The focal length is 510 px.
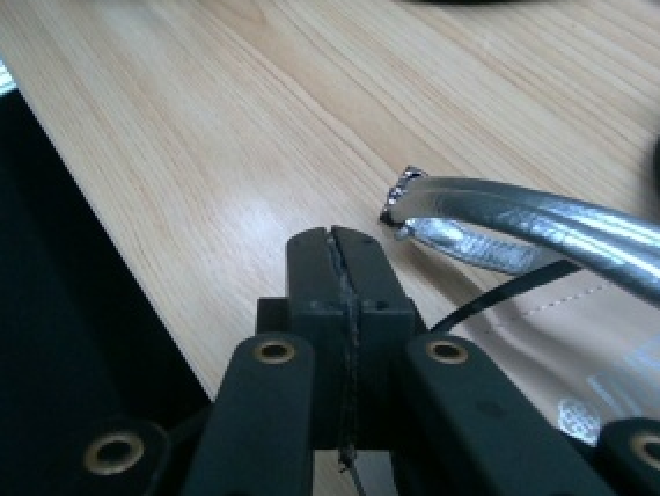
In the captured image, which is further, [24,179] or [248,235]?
[24,179]

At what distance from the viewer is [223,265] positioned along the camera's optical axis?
150mm

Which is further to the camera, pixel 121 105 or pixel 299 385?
pixel 121 105

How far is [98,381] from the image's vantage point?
7.42 inches

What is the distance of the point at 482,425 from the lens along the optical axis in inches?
2.32

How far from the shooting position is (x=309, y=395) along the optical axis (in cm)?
6.5

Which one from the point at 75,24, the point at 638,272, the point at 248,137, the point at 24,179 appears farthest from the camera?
the point at 24,179

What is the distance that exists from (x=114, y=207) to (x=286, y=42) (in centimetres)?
9.9

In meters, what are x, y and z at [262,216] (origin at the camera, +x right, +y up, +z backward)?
(-0.022, 0.010, -0.160)

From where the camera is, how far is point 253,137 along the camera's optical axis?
177 mm

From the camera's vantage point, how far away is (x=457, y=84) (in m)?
0.20

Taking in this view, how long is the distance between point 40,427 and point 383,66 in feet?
0.62

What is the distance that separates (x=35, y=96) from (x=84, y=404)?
119mm

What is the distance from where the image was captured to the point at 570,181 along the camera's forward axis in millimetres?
176

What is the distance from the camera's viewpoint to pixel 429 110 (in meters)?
0.19

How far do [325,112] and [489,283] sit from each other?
85 mm

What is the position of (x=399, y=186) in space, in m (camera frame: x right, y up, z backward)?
(0.022, 0.020, -0.166)

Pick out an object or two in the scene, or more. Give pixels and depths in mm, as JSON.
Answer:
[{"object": "silver ankle strap", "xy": [582, 242], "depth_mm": 90}]
